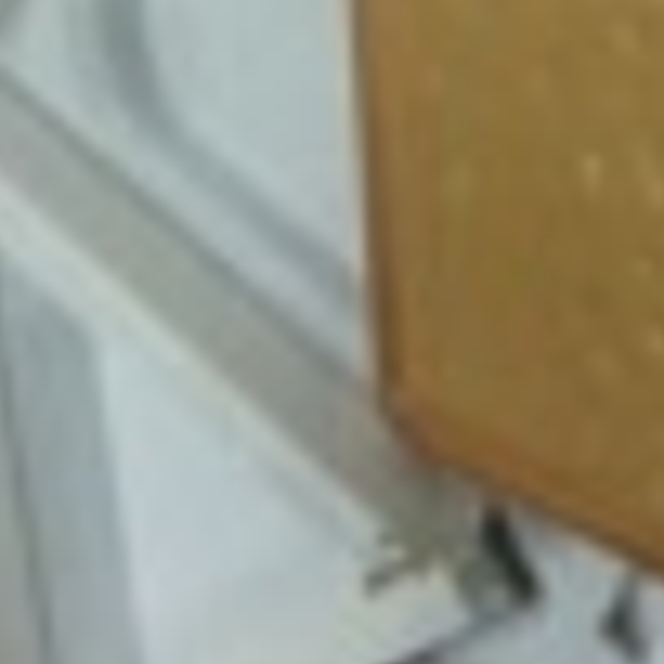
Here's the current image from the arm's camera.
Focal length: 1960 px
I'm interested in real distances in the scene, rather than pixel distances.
The segment joining pixel (19,97) and pixel (410,345) has a length of 2.5 in.
The segment joining pixel (6,292) and pixel (462,318) has a length of 3.2 in.
The segment joining pixel (358,540) and pixel (6,279) has a length of 2.8 in.
From the viewpoint of this photo, pixel (6,279) is 9.0 in away.
The distance between the camera and pixel (462,318) comes out to 6.5 in.
